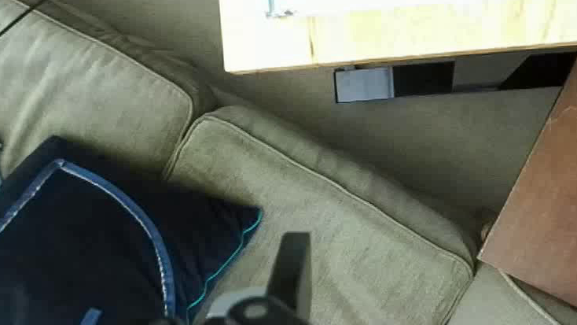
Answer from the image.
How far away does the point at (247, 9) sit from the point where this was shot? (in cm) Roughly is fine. 63 cm or so.
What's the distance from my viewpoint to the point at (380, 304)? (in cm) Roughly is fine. It's roughly 99 cm from the lens.
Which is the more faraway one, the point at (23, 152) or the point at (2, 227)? The point at (23, 152) is the more distant one.
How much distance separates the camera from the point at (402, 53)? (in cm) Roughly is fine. Roughly 58 cm from the viewpoint.
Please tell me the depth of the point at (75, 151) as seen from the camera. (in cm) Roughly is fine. I'd estimate 115 cm.
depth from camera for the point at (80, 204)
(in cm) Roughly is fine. About 104 cm.
